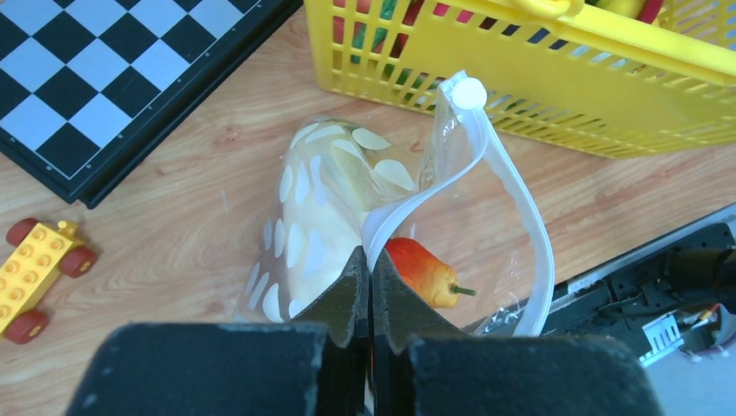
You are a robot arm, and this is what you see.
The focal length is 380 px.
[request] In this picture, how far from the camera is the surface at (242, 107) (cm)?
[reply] 38.4 centimetres
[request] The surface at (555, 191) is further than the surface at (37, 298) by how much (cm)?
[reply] 12.8 centimetres
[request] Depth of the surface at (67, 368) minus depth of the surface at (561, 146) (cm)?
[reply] -12.6 centimetres
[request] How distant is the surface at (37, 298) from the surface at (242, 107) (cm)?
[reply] 24.8 centimetres
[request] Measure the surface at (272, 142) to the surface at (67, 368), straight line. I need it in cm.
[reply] 27.5 centimetres
